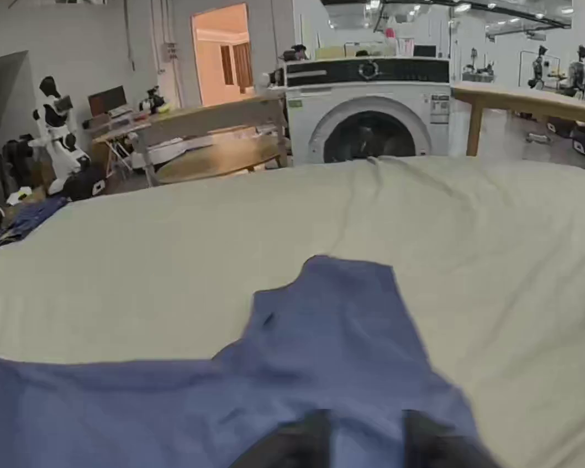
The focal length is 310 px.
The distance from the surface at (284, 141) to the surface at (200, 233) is 1.05 m.
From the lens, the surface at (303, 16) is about 5.52 m away.
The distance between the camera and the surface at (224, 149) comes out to 1.82 m.
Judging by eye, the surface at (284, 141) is 1.48 m from the camera.
